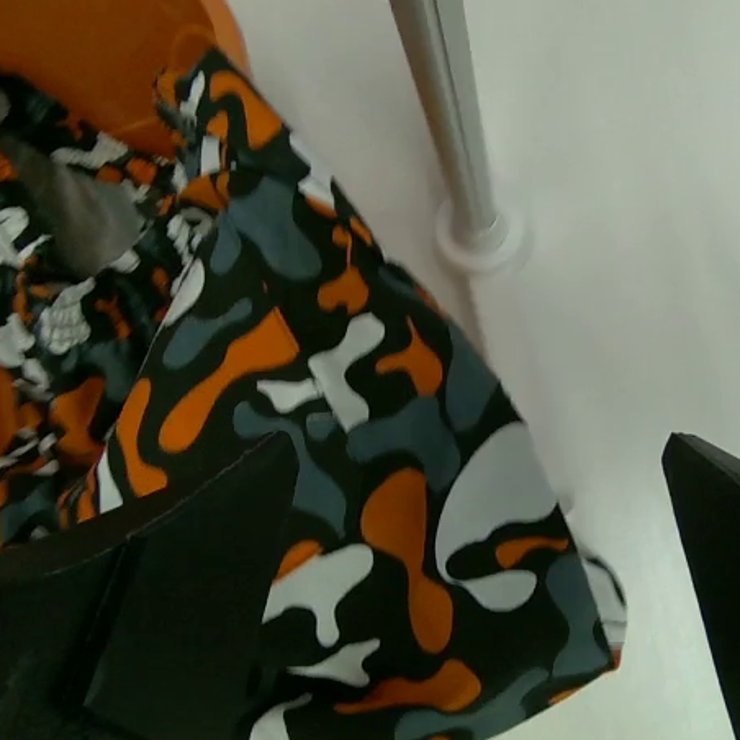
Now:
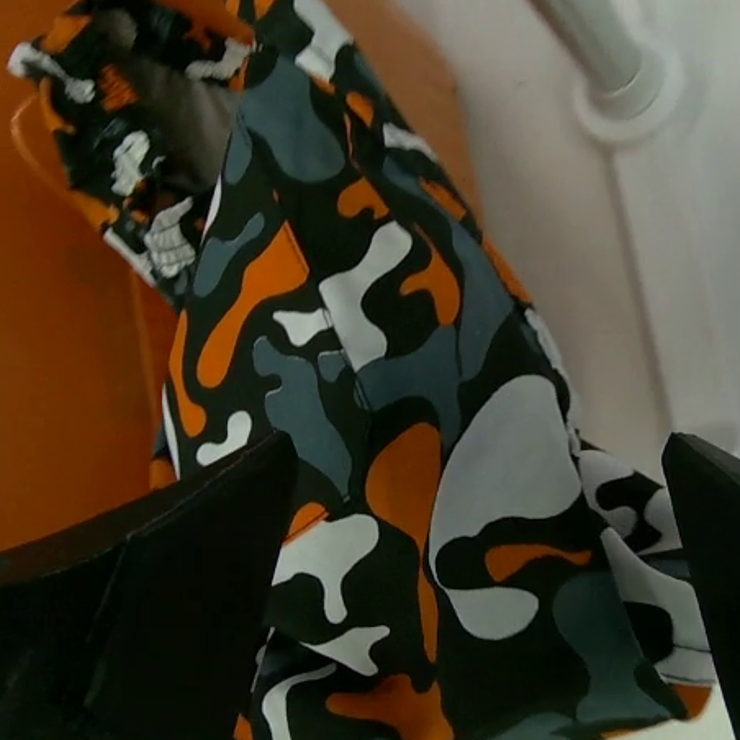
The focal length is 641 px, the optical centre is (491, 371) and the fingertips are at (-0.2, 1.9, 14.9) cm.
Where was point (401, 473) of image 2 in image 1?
[391, 510]
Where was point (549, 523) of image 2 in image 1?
[539, 524]
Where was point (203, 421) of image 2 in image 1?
[163, 481]
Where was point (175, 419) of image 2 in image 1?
[121, 482]
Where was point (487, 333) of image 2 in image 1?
[482, 395]
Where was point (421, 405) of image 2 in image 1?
[405, 455]
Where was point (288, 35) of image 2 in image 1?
[286, 165]
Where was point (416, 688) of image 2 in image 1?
[416, 680]
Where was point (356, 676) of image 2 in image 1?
[349, 689]
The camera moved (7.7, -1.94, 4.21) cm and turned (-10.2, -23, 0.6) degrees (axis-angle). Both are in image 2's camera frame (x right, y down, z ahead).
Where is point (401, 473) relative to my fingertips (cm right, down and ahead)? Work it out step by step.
Same point in image 1: (391, 510)
Lens distortion: small
Without the rotation = (391, 510) rotated by (10.2, 23, -0.6) degrees = (653, 393)
Shift in x = 653 - 401 = 252 px
Pixels from centre = 653 - 491 = 162 px
Depth = (focal length × move right - pixels from centre × move ahead) / shift = (641 × 7.7 - 162 × 4.21) / 252 = (4935.7 - 682.02) / 252 = 4253.68 / 252 = 16.9 cm
Right of the camera = (x - centre x) × depth / focal length = (401 - 491) × 16.9 / 641 = -2.4 cm
Down from the camera = (y - centre y) × depth / focal length = (473 - 371) × 16.9 / 641 = 2.7 cm
From the fingertips = (right, down, depth) - fingertips = (-2.4, 2.7, 16.9) - (-0.2, 1.9, 14.9) = (-2.2, 0.8, 2.0) cm
If I closed now, would that point be between the fingertips? no
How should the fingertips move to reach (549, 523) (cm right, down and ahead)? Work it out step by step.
Same point in image 1: (539, 524)
Lens distortion: small
Without the rotation = (539, 524) rotated by (10.2, 23, -0.6) degrees = (818, 415)
Shift in x = 818 - 549 = 269 px
Pixels from centre = 818 - 491 = 327 px
Depth = (focal length × move right - pixels from centre × move ahead) / shift = (641 × 7.7 - 327 × 4.21) / 269 = (4935.7 - 1376.67) / 269 = 3559.03 / 269 = 13.2 cm
Right of the camera = (x - centre x) × depth / focal length = (549 - 491) × 13.2 / 641 = 1.2 cm
Down from the camera = (y - centre y) × depth / focal length = (523 - 371) × 13.2 / 641 = 3.1 cm
From the fingertips = (right, down, depth) - fingertips = (1.2, 3.1, 13.2) - (-0.2, 1.9, 14.9) = (1.4, 1.2, -1.7) cm
If I closed now, would that point be between the fingertips? yes
